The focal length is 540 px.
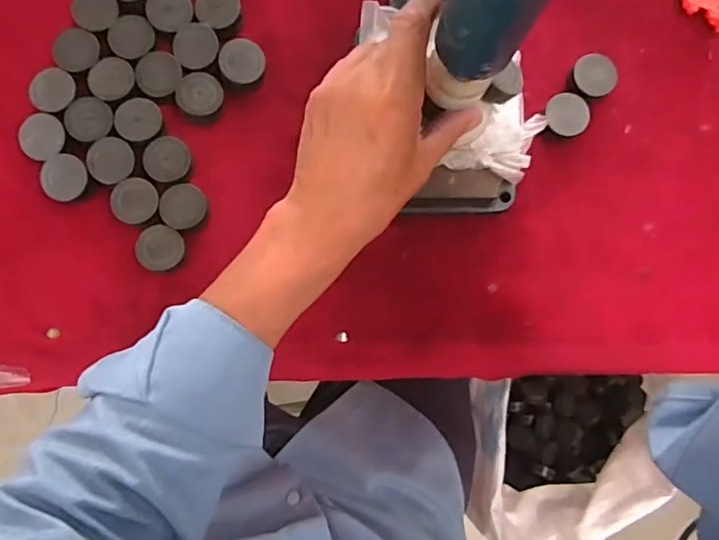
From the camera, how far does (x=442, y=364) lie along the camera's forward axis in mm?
405

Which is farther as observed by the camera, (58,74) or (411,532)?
(411,532)

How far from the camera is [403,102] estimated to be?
11.26 inches

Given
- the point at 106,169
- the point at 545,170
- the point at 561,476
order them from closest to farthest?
the point at 106,169, the point at 545,170, the point at 561,476

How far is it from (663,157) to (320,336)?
0.291 metres

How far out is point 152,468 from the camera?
0.943ft

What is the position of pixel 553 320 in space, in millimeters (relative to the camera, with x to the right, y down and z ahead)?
(140, 37, 400)

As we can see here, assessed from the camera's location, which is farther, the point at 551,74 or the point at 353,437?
the point at 353,437

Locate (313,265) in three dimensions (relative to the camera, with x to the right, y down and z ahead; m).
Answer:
(-0.027, -0.002, 0.313)

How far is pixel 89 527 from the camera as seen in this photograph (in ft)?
0.888

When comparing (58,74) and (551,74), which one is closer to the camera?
(58,74)

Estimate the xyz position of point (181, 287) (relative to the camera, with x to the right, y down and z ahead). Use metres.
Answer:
(-0.129, 0.013, 0.387)

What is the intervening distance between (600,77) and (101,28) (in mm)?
369

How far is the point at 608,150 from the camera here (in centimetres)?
42.8

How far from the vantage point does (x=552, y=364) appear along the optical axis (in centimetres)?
39.8

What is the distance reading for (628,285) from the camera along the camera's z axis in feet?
1.328

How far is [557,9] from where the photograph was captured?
44.4 centimetres

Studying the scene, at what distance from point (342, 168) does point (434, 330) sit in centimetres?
16.1

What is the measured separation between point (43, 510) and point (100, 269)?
171mm

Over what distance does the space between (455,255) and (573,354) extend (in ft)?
0.363

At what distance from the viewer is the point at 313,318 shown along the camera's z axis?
0.393 metres

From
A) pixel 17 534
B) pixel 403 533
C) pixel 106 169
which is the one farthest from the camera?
pixel 403 533

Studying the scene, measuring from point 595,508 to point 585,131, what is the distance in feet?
1.274
